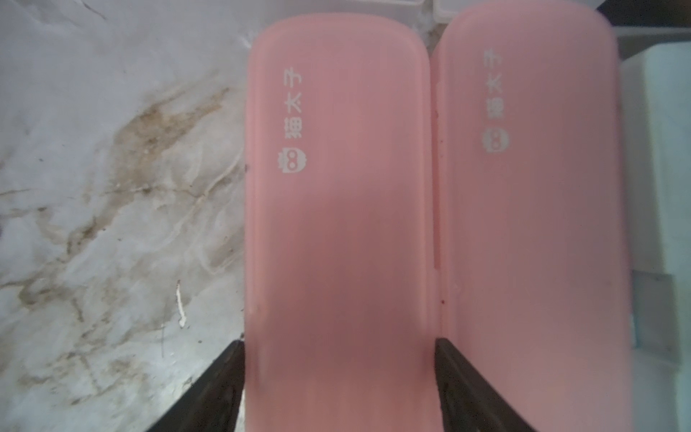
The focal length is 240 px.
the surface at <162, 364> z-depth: 10.9 centimeters
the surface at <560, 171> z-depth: 9.5 centimeters
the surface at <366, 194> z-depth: 9.3 centimeters
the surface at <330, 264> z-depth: 9.0 centimeters
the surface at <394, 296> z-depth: 9.1 centimeters
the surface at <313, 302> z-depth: 8.9 centimeters
